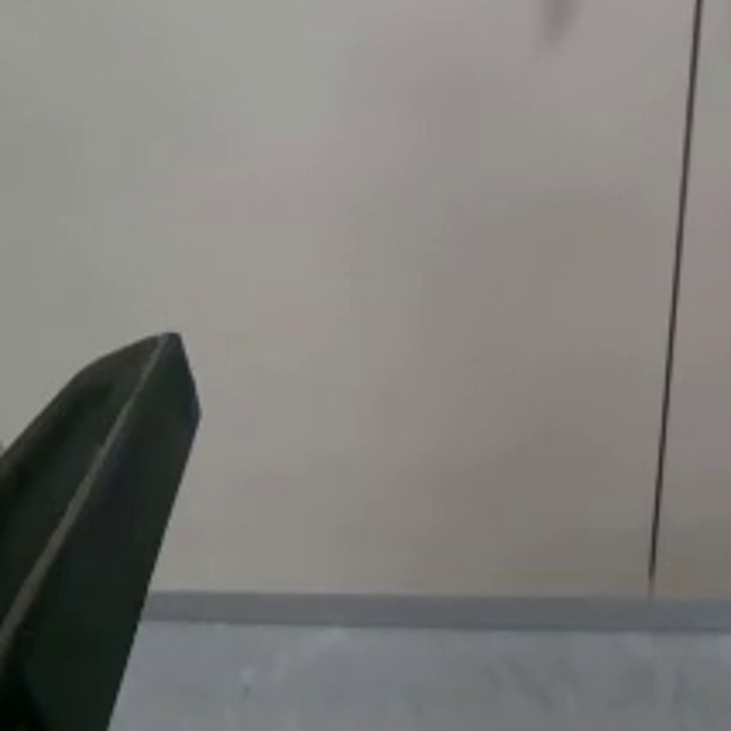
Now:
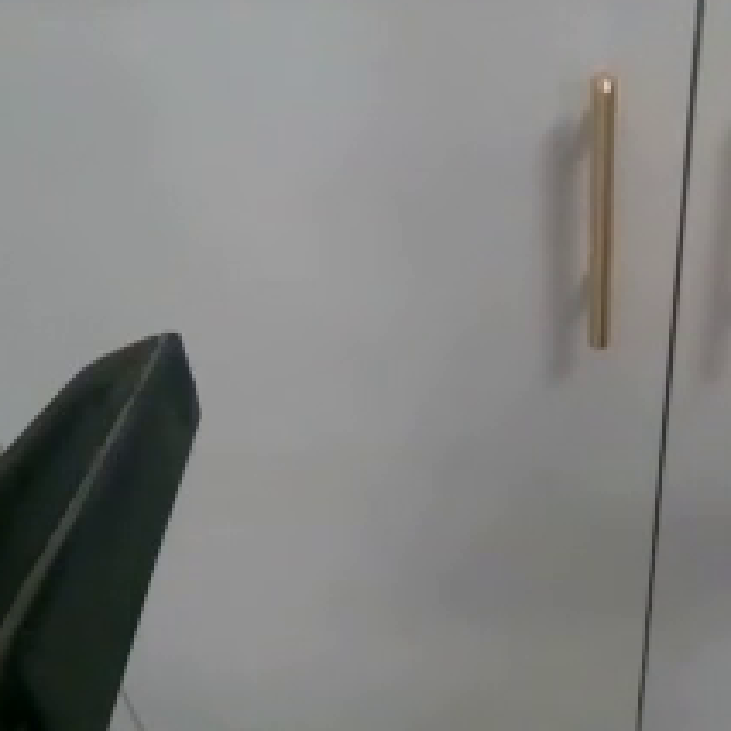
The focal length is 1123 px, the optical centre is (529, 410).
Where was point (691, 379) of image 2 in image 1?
[726, 25]
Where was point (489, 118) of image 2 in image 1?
out of view
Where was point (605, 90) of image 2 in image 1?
out of view
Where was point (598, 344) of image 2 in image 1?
out of view
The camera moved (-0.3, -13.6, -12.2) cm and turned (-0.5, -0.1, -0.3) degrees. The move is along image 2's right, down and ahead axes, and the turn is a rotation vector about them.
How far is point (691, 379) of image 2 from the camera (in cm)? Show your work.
Same point in image 1: (726, 25)
Lens distortion: small
With the camera's turn undone = (726, 25) rotated by (0.5, 0.1, 0.3) degrees = (731, 15)
Parallax in y = 15 − 379 = -364 px
Pixels from centre = 15 − 410 = -395 px
Depth = (focal length × move down − pixels from centre × move ahead) ÷ parallax = (1123 × (-13.6) − (-395) × (-12.2)) ÷ (-364) = (-15272.8 − 4819) ÷ (-364) = -20091.8 ÷ (-364) = 55.2 cm
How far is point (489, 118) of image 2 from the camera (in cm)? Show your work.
Same point in image 1: out of view, so can't triangulate
Depth ≈ 45.3 cm
